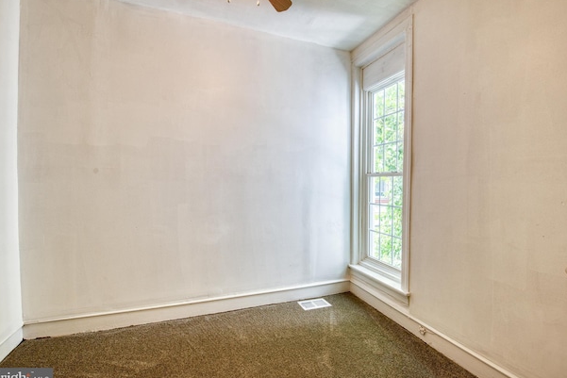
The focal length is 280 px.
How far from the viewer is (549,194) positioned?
1367 mm

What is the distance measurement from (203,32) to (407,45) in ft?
5.65

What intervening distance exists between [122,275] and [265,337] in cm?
124

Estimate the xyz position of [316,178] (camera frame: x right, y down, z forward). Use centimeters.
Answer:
(34, -11, 287)

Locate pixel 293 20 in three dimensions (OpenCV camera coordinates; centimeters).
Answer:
(9, -147, 244)

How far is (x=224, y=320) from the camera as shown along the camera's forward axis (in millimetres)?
2422

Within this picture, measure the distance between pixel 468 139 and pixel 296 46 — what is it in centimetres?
181

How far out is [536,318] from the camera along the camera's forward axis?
4.68ft

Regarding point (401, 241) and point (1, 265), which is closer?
point (1, 265)

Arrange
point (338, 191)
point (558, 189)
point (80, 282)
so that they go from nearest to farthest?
point (558, 189), point (80, 282), point (338, 191)

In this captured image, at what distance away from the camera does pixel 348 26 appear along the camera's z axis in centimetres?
251

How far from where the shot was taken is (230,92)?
8.36ft

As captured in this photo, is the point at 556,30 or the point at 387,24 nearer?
the point at 556,30

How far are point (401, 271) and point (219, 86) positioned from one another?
7.39 feet

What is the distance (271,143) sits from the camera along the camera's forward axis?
269 cm

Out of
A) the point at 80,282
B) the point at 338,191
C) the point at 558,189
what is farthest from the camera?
the point at 338,191

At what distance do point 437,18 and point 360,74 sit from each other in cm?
103

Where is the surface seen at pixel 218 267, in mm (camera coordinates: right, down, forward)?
(-585, 705, 2544)

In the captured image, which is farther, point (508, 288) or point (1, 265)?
point (1, 265)

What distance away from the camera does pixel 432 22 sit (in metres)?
2.01

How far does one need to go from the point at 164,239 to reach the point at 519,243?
2.45 metres

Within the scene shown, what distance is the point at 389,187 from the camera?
266 cm

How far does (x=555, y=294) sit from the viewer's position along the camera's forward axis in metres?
1.35
